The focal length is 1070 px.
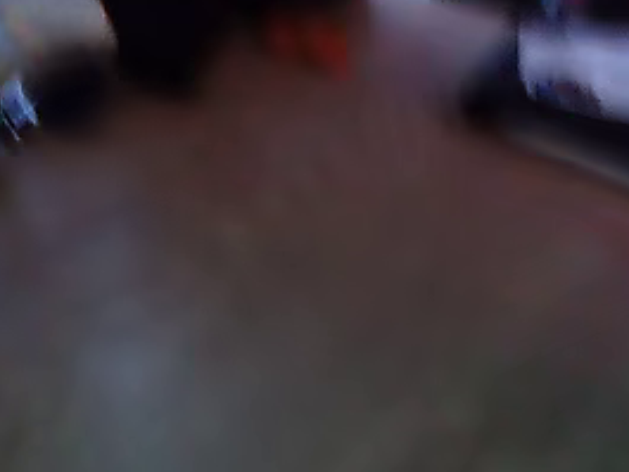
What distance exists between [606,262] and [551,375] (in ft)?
0.33

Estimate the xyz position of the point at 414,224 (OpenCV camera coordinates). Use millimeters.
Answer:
(47, -5, 519)

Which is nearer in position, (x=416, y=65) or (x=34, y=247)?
(x=34, y=247)

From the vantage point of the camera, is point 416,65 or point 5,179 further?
point 416,65

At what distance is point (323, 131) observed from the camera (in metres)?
0.58

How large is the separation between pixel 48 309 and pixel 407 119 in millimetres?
265

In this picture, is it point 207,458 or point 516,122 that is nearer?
point 207,458

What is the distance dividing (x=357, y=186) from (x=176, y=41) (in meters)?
0.13

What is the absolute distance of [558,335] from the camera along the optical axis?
461mm

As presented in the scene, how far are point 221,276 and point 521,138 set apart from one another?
0.719 ft

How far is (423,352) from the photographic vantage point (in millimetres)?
436

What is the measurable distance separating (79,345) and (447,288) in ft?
0.55

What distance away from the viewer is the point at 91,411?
0.37 meters

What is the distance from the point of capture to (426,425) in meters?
0.40

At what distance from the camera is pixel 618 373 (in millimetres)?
446

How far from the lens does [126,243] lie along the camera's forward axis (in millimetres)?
466

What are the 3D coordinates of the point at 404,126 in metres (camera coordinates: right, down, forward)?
(0.048, -0.059, 0.605)

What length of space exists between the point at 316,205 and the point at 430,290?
3.03 inches

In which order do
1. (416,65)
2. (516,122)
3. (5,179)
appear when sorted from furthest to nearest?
1. (416,65)
2. (516,122)
3. (5,179)

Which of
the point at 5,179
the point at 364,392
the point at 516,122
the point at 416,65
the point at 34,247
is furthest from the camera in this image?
the point at 416,65

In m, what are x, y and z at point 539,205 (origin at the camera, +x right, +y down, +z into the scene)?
(0.111, -0.014, 0.554)

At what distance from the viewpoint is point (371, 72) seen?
2.167ft

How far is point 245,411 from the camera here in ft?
1.27
